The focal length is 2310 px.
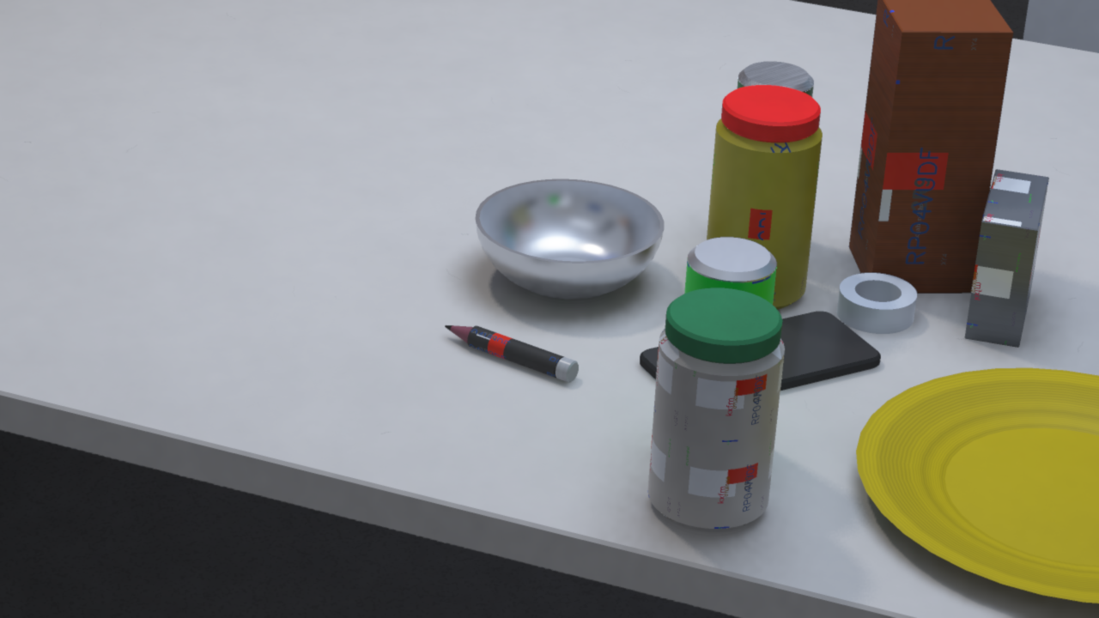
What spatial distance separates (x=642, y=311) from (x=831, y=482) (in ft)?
0.771

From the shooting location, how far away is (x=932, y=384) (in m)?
1.480

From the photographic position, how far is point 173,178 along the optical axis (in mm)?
1736

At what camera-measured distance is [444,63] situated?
1.954m

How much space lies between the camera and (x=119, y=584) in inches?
91.30

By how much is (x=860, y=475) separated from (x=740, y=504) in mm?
88

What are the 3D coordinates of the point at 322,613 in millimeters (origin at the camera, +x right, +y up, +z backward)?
(-225, -302, -2291)

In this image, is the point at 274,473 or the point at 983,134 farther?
the point at 983,134

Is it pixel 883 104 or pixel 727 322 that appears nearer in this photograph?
pixel 727 322

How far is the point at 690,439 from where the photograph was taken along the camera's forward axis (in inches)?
51.89

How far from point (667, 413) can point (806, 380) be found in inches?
8.05

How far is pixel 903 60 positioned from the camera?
153.5 cm

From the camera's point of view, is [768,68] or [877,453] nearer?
[877,453]

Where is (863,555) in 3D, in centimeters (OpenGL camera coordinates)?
(18.1, -14.3, -133.6)

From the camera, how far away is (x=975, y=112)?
1.559 metres

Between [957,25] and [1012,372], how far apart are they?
23.5 centimetres

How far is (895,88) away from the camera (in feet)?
5.068
